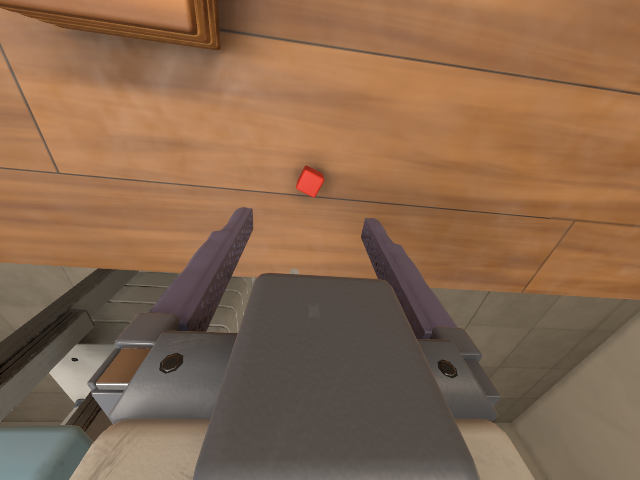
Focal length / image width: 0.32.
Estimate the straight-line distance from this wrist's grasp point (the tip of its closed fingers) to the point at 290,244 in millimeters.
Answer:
140

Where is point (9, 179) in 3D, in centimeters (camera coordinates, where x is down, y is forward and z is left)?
(-6.6, 24.7, 33.9)

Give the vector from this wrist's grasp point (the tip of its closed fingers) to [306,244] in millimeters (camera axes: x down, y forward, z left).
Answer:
(18, 136, 10)

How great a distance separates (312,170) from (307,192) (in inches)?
0.94

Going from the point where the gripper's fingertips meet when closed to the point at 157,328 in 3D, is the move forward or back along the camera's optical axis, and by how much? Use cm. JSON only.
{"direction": "back", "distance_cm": 10.1}

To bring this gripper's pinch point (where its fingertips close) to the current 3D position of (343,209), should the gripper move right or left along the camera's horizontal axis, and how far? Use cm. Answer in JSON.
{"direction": "right", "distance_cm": 3.7}

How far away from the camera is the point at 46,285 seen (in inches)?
50.46

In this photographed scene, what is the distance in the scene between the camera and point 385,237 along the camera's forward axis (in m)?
0.141

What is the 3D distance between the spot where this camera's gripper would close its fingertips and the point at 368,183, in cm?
12.9

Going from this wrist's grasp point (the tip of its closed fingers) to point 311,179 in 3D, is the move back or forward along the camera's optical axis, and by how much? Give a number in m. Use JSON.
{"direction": "forward", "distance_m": 0.069}

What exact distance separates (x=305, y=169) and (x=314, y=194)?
0.090 ft

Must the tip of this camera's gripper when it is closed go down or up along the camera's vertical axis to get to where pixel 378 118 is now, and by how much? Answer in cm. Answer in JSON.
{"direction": "up", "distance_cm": 11.2}

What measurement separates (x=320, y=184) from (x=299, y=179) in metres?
0.023

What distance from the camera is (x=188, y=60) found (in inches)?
7.98

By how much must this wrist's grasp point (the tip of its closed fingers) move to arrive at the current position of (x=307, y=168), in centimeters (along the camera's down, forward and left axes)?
(-6.3, 7.0, 0.5)

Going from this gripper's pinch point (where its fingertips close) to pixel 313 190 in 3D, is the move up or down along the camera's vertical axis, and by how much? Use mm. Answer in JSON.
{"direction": "up", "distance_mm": 41}

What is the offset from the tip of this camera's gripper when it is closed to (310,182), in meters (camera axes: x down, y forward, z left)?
(-0.048, 0.070, 0.002)

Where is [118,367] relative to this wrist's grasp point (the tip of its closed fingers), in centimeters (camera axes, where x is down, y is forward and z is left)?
(4.5, -11.0, 4.3)

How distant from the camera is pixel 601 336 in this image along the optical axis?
174.1 cm

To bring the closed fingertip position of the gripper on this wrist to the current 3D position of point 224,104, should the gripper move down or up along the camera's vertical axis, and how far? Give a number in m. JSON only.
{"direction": "up", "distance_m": 0.120}
